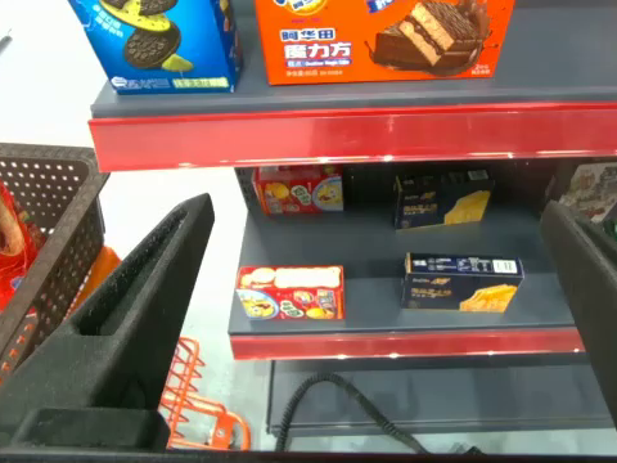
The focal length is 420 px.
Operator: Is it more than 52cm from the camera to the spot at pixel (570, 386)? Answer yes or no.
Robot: yes
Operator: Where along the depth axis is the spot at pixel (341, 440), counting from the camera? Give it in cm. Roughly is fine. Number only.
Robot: 100
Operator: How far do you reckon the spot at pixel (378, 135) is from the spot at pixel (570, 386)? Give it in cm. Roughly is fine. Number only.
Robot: 98
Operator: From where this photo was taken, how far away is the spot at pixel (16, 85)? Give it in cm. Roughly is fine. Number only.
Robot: 206
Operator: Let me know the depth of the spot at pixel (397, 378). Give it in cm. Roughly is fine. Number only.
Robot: 104
